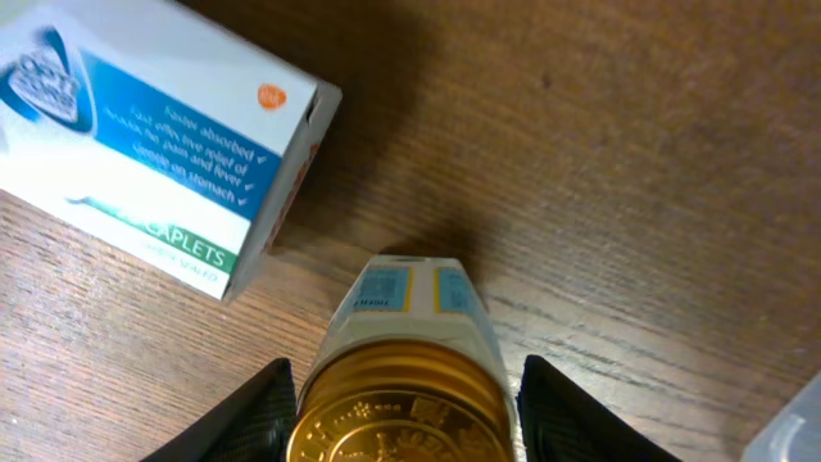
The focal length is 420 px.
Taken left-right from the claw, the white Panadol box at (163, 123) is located 4.4cm to the left.
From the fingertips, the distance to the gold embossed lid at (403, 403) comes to 2.7cm.
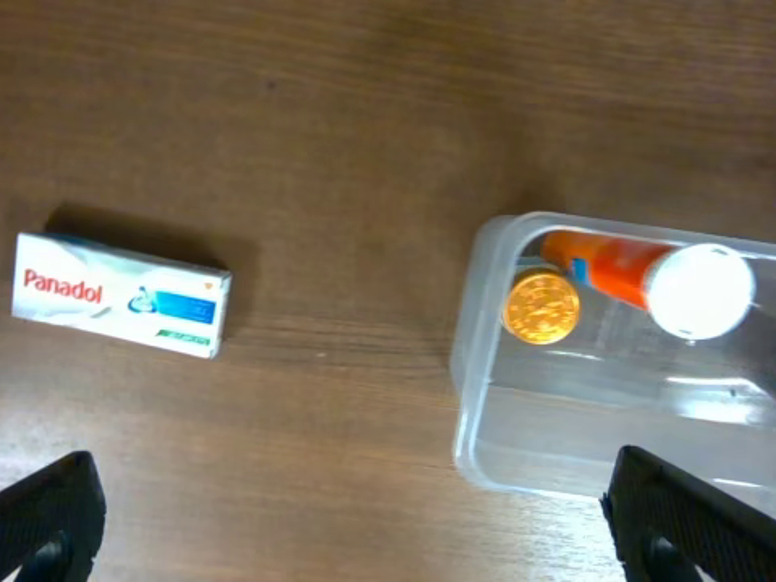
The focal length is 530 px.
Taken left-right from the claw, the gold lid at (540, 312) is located 9.3cm to the right.
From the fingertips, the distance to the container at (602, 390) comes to 29.3cm.
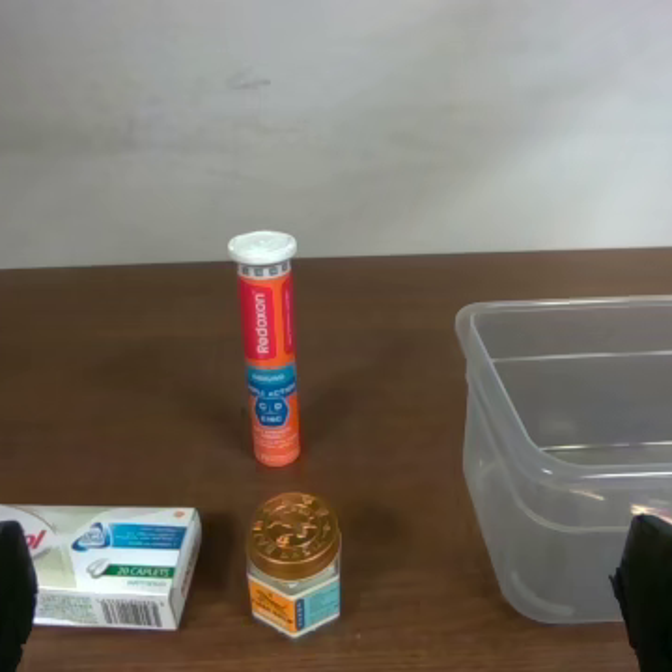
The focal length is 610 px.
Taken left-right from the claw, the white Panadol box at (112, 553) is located 9.6cm to the left.
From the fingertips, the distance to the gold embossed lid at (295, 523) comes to 16.3cm.
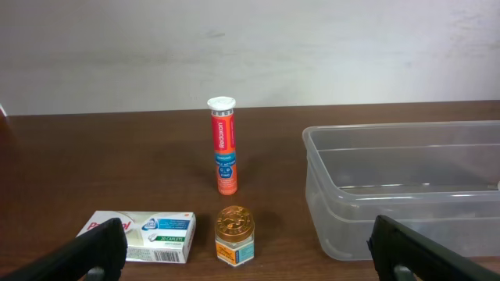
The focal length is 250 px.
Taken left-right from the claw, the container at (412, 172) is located 22.6cm to the right.
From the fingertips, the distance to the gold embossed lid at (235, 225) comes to 15.9cm.
